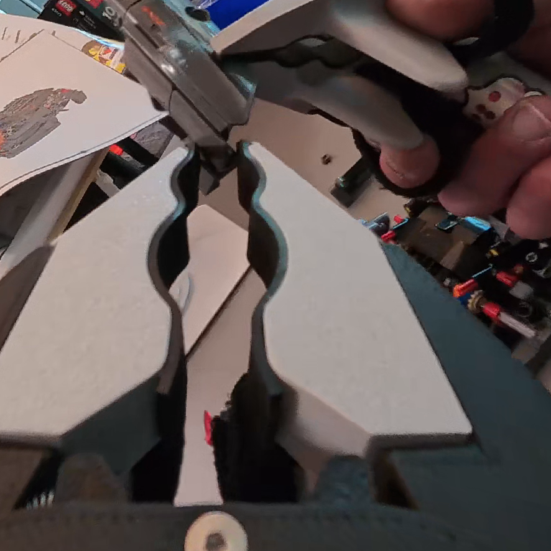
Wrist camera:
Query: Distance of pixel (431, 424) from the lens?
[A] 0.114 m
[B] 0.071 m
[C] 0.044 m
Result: B
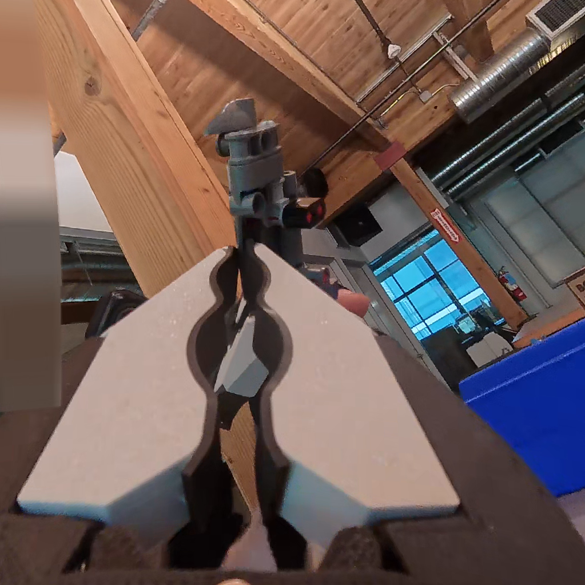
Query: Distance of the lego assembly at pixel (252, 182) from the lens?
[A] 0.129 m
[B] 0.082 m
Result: A
